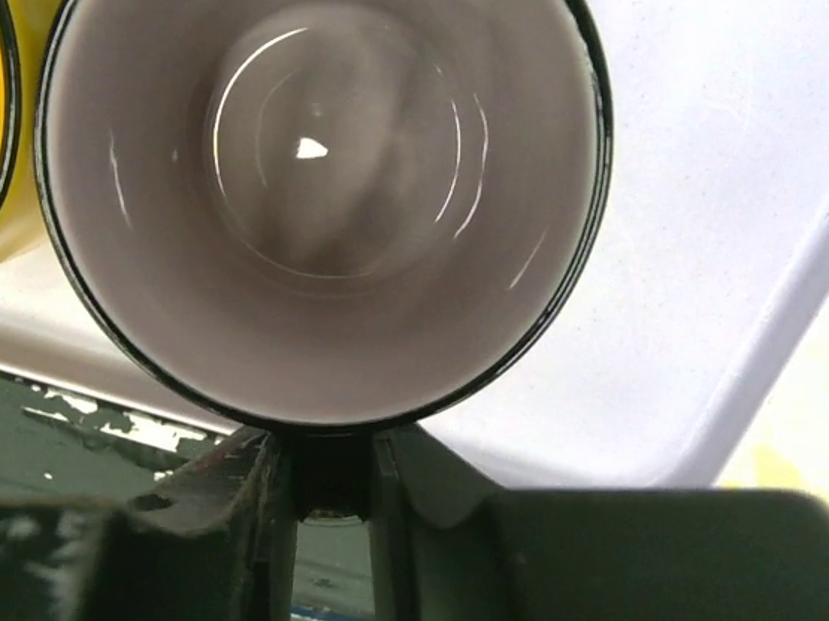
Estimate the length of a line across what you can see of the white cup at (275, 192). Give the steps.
Real span ≈ 9.1 cm
Edge pixels: (42, 192), (605, 192)
Span in the image = 605 - 42 = 563 px
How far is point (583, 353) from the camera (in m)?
0.193
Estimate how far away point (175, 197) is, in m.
0.136
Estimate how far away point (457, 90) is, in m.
0.148
